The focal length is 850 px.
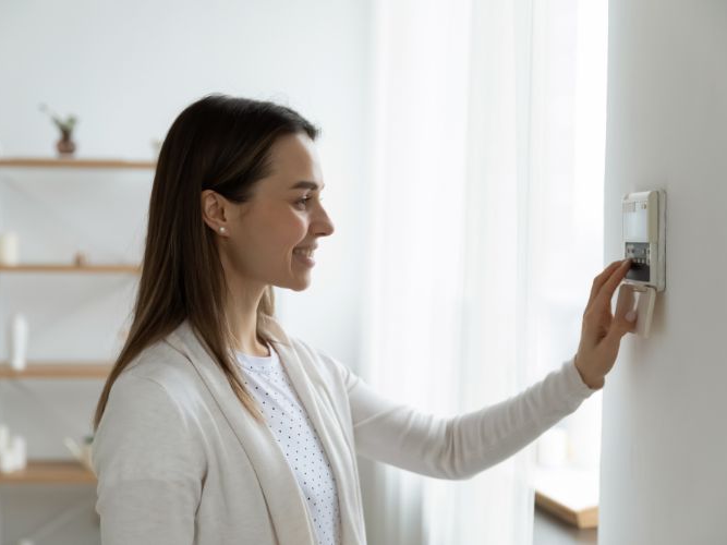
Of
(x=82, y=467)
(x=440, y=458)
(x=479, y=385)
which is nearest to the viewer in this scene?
(x=440, y=458)

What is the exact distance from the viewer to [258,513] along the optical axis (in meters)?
1.18

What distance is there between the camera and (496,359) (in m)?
1.62

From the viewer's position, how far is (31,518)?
347 cm

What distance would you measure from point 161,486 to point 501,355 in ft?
2.43

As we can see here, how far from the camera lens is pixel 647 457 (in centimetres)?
98

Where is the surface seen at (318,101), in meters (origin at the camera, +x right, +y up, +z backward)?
(-0.19, 0.71, -3.54)

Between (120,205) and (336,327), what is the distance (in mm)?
1014

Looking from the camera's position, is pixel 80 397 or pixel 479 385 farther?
pixel 80 397

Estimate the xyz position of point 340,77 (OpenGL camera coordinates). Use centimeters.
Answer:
(-10, 81, -355)

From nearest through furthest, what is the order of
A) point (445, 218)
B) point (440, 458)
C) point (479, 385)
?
point (440, 458), point (479, 385), point (445, 218)

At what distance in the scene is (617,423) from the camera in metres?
1.10

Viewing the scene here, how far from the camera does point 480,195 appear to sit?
1.65m

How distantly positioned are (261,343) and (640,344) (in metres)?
0.67

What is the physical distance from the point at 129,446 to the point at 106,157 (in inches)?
102

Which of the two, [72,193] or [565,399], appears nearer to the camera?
[565,399]

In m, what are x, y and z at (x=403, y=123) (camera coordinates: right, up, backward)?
(0.12, 0.43, -2.48)

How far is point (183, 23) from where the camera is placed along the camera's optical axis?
3.48 m

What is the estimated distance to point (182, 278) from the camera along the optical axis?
130 cm

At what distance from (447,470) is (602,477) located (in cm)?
32

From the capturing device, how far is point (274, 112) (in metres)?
1.32

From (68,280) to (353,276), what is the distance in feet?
3.83

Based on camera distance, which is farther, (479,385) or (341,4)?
(341,4)
